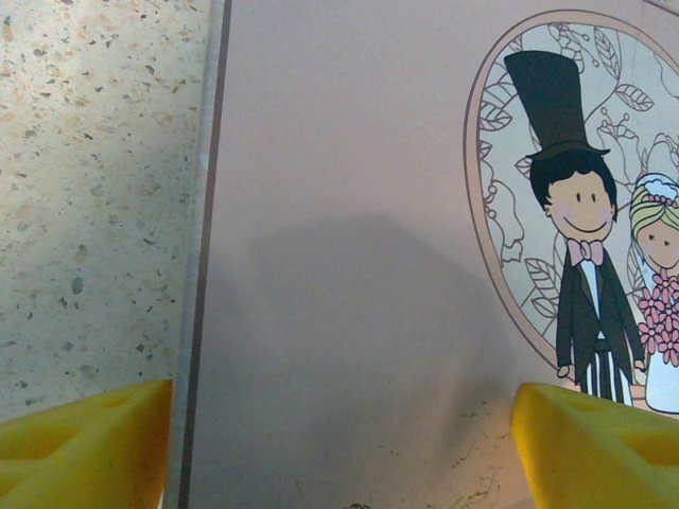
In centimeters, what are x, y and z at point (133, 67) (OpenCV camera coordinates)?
(-8.0, -7.2, 15.8)

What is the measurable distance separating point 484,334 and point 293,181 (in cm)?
6.3

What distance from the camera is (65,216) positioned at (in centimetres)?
14.1

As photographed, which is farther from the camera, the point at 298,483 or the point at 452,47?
the point at 452,47

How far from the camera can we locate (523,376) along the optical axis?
0.109m

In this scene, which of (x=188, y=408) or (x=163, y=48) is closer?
(x=188, y=408)

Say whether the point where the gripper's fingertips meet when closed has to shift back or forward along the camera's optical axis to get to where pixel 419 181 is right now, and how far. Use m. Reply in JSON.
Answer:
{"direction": "forward", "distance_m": 0.019}

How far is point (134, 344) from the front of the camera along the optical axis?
0.142m

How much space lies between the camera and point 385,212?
107 mm

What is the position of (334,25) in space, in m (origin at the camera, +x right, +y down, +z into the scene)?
(-0.001, -0.063, 0.113)

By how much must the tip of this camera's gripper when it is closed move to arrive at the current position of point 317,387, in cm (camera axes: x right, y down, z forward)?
(-0.6, -0.4, 0.1)

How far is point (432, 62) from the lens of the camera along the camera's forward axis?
12.0cm

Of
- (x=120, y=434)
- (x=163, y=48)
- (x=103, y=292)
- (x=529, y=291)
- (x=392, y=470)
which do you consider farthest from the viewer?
(x=163, y=48)

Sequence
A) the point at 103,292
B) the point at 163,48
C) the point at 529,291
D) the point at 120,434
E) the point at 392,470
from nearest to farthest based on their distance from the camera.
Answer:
1. the point at 120,434
2. the point at 392,470
3. the point at 529,291
4. the point at 103,292
5. the point at 163,48

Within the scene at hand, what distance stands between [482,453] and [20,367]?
139 millimetres

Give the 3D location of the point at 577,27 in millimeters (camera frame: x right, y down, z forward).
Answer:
(81, -77, 138)

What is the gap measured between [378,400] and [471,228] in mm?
52

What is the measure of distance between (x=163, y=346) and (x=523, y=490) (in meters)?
0.119

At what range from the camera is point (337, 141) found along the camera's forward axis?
107 millimetres

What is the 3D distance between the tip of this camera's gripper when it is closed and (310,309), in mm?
23

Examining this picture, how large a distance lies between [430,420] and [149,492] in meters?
0.063

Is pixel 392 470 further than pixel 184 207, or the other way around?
pixel 184 207

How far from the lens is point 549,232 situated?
121mm

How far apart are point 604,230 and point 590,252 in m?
0.010

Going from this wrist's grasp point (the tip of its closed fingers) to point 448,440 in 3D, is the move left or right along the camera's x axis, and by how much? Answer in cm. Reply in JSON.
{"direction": "right", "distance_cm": 2.5}

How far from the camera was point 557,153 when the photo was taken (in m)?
0.127

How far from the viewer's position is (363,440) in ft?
0.310
